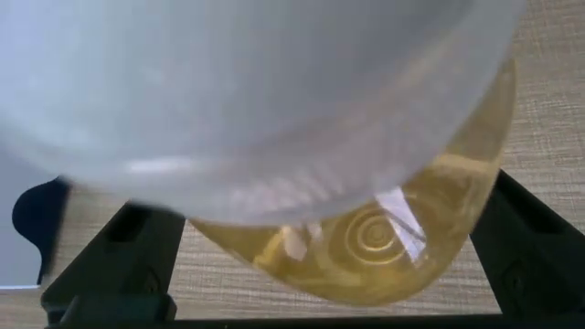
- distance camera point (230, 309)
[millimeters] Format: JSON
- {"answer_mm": 186}
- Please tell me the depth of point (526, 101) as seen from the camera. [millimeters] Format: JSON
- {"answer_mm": 178}
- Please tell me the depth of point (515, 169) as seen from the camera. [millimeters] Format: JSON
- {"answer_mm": 170}
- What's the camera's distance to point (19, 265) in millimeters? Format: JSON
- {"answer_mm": 204}
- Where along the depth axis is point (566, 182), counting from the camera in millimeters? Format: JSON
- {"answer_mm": 162}
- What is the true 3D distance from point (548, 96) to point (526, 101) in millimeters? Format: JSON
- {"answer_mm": 12}
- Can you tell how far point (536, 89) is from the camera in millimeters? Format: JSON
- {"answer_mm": 179}
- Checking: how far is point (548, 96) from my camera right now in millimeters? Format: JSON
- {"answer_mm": 176}
